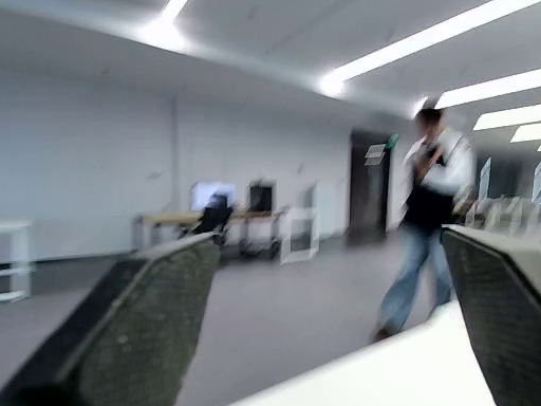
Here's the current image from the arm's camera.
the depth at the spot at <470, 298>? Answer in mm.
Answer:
73 millimetres
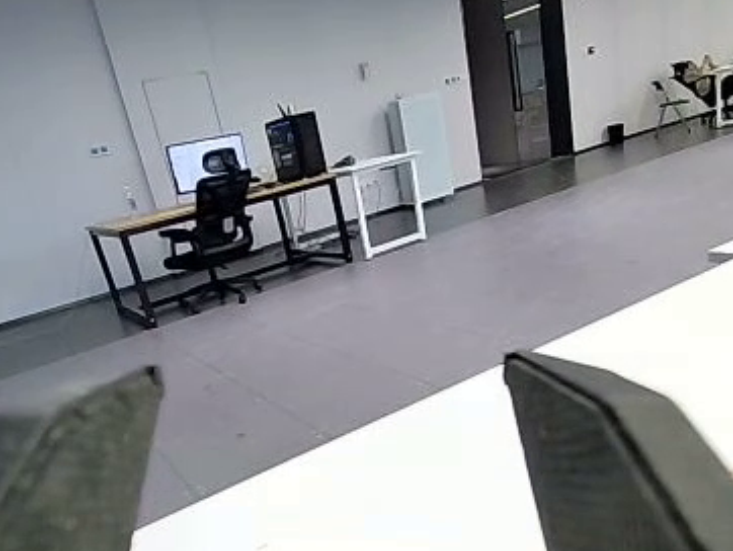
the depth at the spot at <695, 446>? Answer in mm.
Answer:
67 millimetres
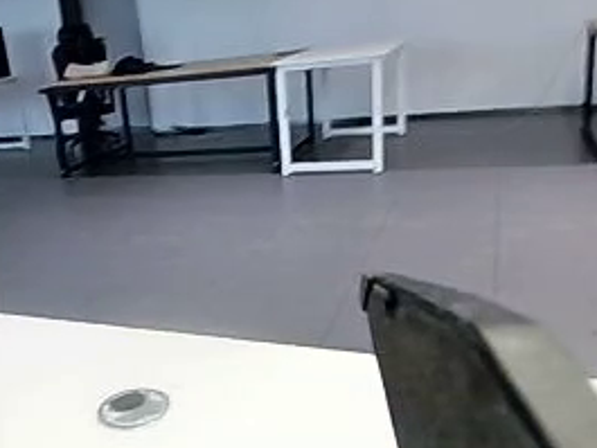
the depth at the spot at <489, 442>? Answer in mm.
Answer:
70 millimetres
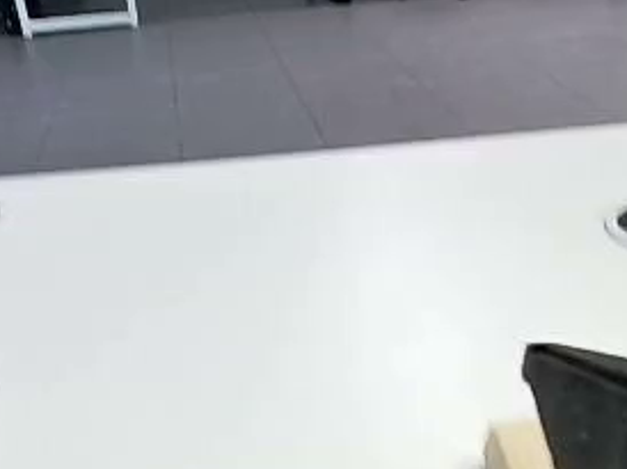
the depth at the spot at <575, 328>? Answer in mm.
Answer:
350 millimetres
